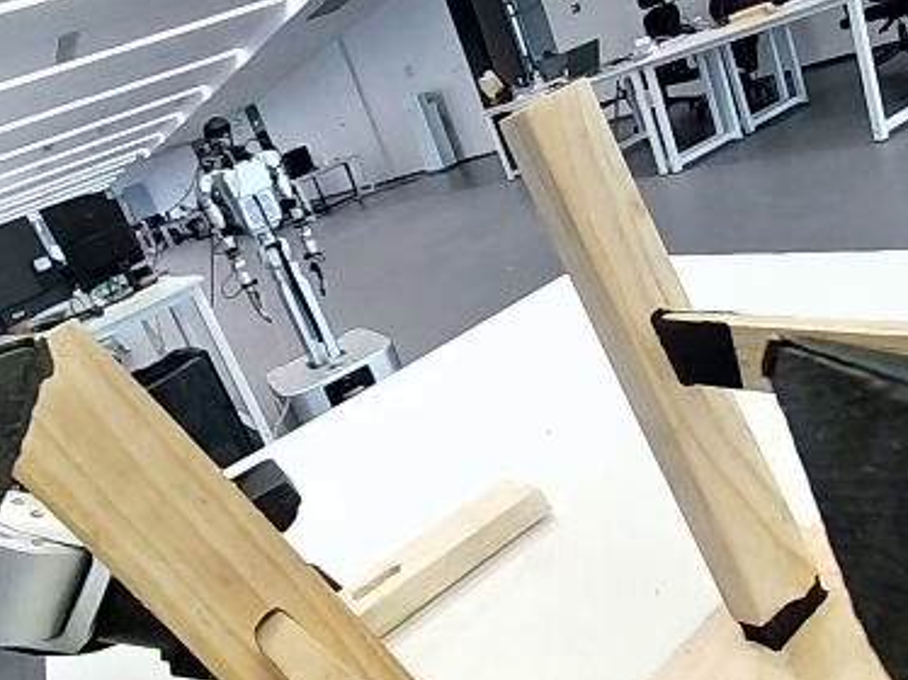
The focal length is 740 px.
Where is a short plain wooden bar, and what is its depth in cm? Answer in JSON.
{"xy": [598, 219], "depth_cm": 28.4}
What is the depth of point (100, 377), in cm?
18.1
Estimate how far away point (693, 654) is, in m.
0.28
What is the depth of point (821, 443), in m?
0.08
